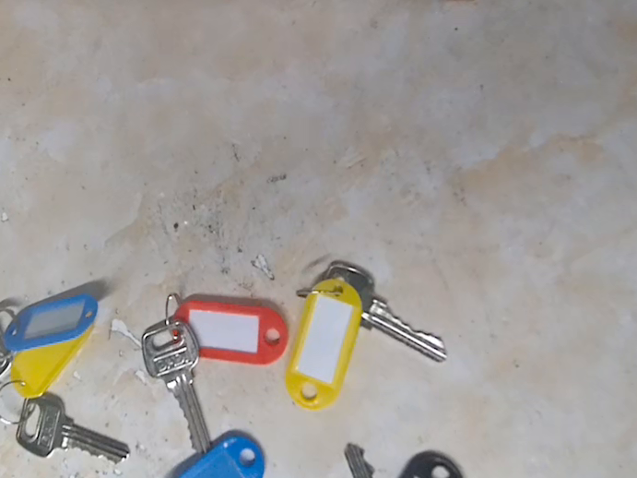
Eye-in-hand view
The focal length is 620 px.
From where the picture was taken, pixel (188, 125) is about 0.268 m away.
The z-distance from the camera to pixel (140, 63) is 0.273 m.
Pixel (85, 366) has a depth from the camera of 0.255 m.
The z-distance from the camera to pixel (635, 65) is 0.270 m.
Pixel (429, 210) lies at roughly 0.261 m from the camera.
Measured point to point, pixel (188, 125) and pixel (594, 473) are 0.196 m apart.
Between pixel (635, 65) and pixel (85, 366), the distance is 0.240 m.
